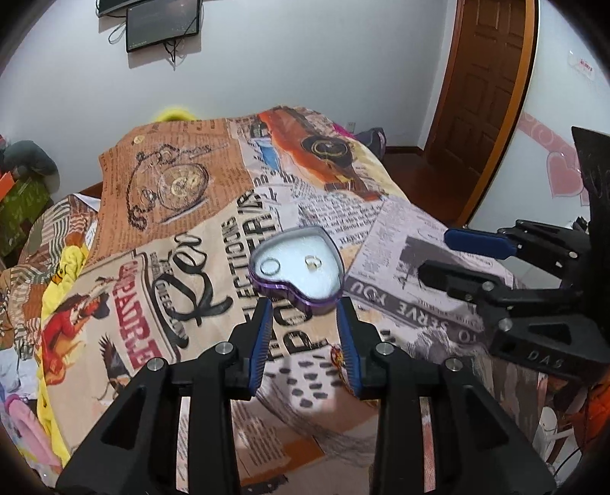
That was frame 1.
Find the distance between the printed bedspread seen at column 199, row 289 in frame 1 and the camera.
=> The distance from the camera to the printed bedspread seen at column 199, row 289 in frame 1 is 9.8 inches.
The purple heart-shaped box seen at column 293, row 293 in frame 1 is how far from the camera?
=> The scene depth at the purple heart-shaped box seen at column 293, row 293 in frame 1 is 8.8 inches.
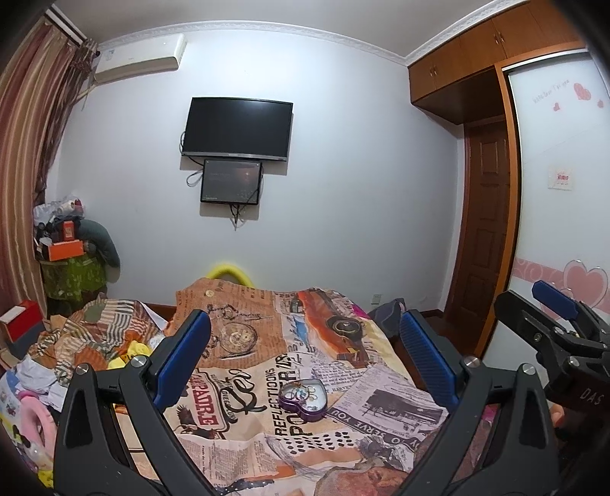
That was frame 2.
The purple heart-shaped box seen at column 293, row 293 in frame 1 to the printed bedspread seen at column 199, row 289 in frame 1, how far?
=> Straight-line distance, the purple heart-shaped box seen at column 293, row 293 in frame 1 to the printed bedspread seen at column 199, row 289 in frame 1: 4.5 inches.
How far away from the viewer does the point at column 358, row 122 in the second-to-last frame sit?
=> The point at column 358, row 122 in the second-to-last frame lies at roughly 62.8 inches from the camera.
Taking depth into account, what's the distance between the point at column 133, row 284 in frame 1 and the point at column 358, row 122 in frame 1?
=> The point at column 133, row 284 in frame 1 and the point at column 358, row 122 in frame 1 sit about 70.8 inches from each other.
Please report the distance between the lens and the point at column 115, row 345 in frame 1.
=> Measured from the camera, the point at column 115, row 345 in frame 1 is 7.0 inches away.
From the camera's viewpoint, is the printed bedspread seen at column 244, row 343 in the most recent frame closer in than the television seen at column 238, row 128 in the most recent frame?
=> Yes
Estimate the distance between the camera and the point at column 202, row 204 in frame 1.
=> From the lens, the point at column 202, row 204 in frame 1 is about 17.7 inches away.
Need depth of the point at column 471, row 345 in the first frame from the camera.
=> From the lens, the point at column 471, row 345 in the first frame is about 7.4 inches away.
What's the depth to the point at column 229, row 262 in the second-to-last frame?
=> The estimated depth of the point at column 229, row 262 in the second-to-last frame from the camera is 10.3 inches.
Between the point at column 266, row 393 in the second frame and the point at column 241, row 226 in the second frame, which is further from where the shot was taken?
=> From the camera's viewpoint, the farther of the point at column 241, row 226 in the second frame and the point at column 266, row 393 in the second frame is the point at column 241, row 226 in the second frame.
